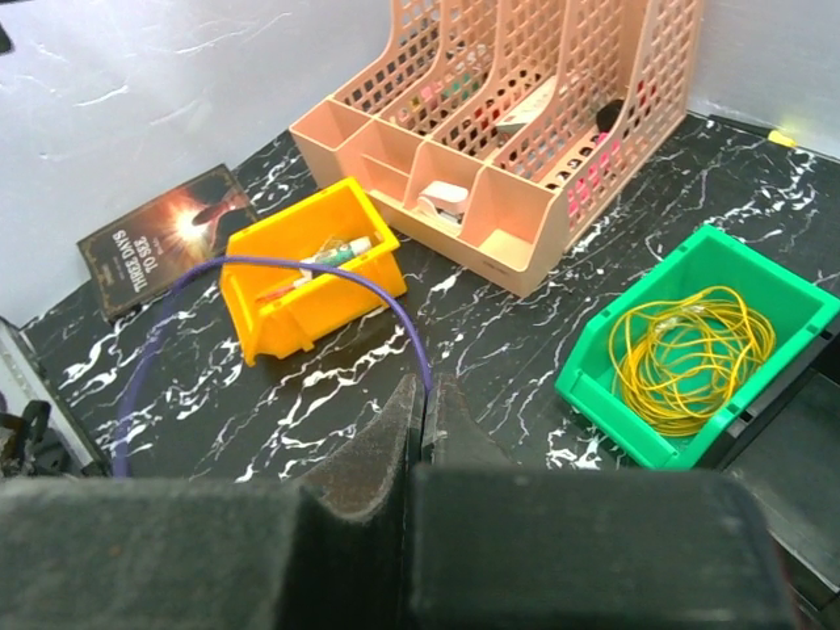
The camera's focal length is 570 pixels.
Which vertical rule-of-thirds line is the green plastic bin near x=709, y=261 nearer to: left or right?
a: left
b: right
b

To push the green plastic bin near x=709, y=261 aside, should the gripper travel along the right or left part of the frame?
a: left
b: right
b

